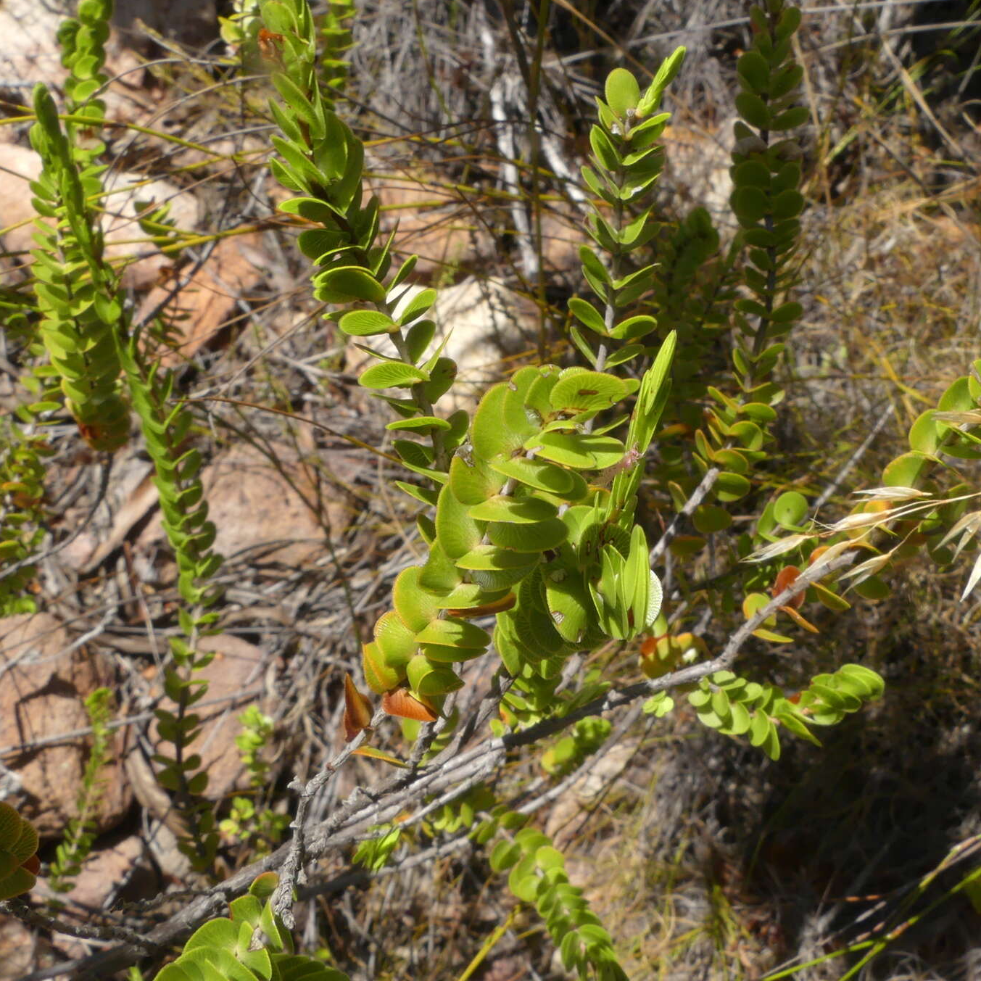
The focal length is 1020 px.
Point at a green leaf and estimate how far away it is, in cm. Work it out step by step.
Location: (541, 476)
Opposite edges: (491, 460), (584, 490)
Size in pixels = √((584 - 491)² + (490 - 460)²) = 98 px
Actual size ≈ 2.1 cm
Distance = focal length · actual size / size in pixels = 1020 · 2.1 / 98 = 21.9 cm
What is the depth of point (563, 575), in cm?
26.1
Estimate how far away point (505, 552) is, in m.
0.241
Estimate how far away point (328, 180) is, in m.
0.270
